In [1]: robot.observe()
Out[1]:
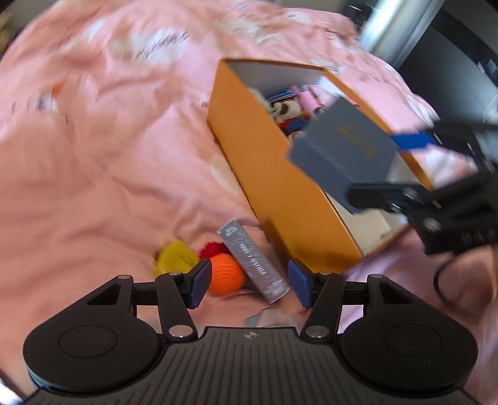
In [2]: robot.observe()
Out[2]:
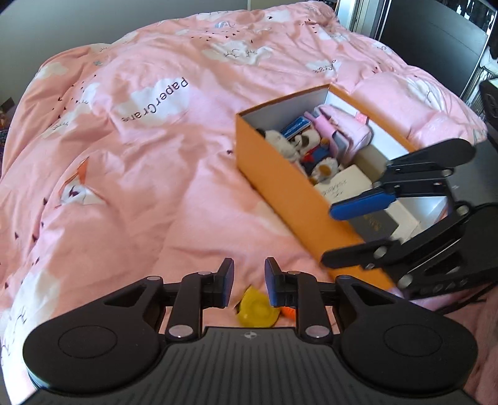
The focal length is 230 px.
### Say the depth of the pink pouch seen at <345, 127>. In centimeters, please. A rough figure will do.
35 cm or so.

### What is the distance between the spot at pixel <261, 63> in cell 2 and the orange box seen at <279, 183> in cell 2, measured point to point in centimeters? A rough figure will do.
That's roughly 46 cm.

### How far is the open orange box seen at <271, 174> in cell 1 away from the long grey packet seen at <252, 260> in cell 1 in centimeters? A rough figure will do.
They're about 9 cm apart.

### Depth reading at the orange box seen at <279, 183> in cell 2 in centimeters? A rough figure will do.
I'd say 30 cm.

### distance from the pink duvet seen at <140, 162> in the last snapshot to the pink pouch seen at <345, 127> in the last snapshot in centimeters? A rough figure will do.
Roughly 35 cm.

